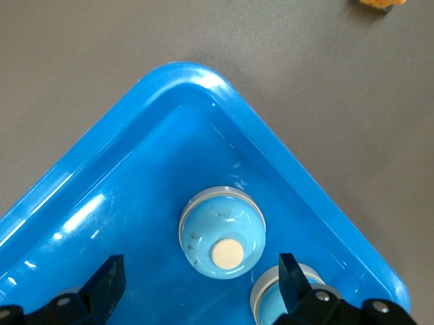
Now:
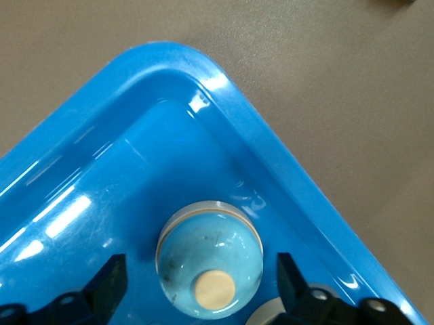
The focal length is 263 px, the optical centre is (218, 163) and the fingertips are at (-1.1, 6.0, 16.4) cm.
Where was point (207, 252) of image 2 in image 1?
[221, 226]
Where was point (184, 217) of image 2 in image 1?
[201, 200]
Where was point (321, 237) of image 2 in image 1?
[314, 214]
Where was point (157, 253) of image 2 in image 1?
[180, 229]
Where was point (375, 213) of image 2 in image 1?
[360, 193]
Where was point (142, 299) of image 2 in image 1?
[167, 267]
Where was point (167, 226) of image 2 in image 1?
[188, 207]
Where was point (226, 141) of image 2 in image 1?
[232, 137]
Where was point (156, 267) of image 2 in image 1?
[180, 240]
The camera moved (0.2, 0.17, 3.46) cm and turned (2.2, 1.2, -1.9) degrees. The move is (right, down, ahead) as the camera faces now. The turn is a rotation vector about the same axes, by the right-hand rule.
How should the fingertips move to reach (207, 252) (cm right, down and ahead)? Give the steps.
Match in image 1: (221, 226)
Lens distortion: small, but the point shifts too little to triangulate reliably
Depth by eye ≈ 12.8 cm
Right of the camera = (x − centre x) × depth ÷ focal length = (207 − 218) × 12.8 ÷ 263 = -0.5 cm
Down from the camera = (y − centre y) × depth ÷ focal length = (252 − 163) × 12.8 ÷ 263 = 4.3 cm
Offset = (right, down, depth) − fingertips = (-0.5, 4.3, 12.8) − (-1.1, 6.0, 16.4) = (0.6, -1.7, -3.6) cm
Between the fingers? no
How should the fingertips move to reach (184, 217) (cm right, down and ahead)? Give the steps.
Match in image 1: (201, 200)
Lens distortion: small
Corrected for the turn = (201, 200) rotated by (-2.2, -1.2, 1.9) degrees = (194, 210)
Parallax in x = 194 − 184 = 10 px
Pixels from centre = 194 − 218 = -24 px
Depth = (focal length × move right − pixels from centre × move ahead) ÷ parallax = (263 × 0.2 − (-24) × 3.46) ÷ 10 = (52.6 − (-83.04)) ÷ 10 = 135.64 ÷ 10 = 13.6 cm
Right of the camera = (x − centre x) × depth ÷ focal length = (184 − 218) × 13.6 ÷ 263 = -1.8 cm
Down from the camera = (y − centre y) × depth ÷ focal length = (217 − 163) × 13.6 ÷ 263 = 2.8 cm
Offset = (right, down, depth) − fingertips = (-1.8, 2.8, 13.6) − (-1.1, 6.0, 16.4) = (-0.7, -3.2, -2.8) cm
Between the fingers? no
